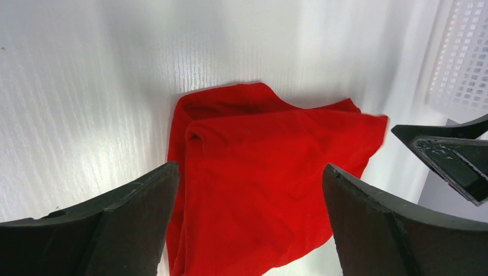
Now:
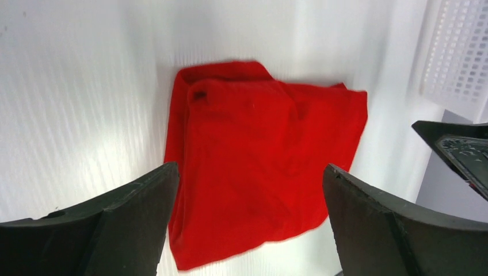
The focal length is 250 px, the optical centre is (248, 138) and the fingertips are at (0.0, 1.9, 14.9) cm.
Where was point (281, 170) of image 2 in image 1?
[287, 194]
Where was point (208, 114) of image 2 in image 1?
[208, 150]
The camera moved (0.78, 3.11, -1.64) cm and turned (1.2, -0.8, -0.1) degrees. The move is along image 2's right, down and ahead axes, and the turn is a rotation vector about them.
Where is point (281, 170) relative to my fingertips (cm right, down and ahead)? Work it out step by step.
In image 1: (287, 194)
Lens distortion: small
Without the rotation = (287, 194) rotated by (-1.2, 0.8, 0.1) degrees = (291, 200)
Disparity in y = 200 - 170 = 30 px
Pixels from centre = 200 - 138 = 62 px
Depth = (focal length * move down - pixels from centre * move ahead) / disparity = (250 * 3.11 - 62 * (-1.64)) / 30 = (777.5 - (-101.68)) / 30 = 879.18 / 30 = 29.3 cm
Right of the camera = (x - centre x) * depth / focal length = (281 - 248) * 29.3 / 250 = 3.9 cm
Down from the camera = (y - centre y) * depth / focal length = (170 - 138) * 29.3 / 250 = 3.8 cm
Offset = (right, down, depth) - fingertips = (3.9, 3.8, 29.3) - (0.0, 1.9, 14.9) = (3.9, 1.9, 14.4) cm
Between the fingers? no
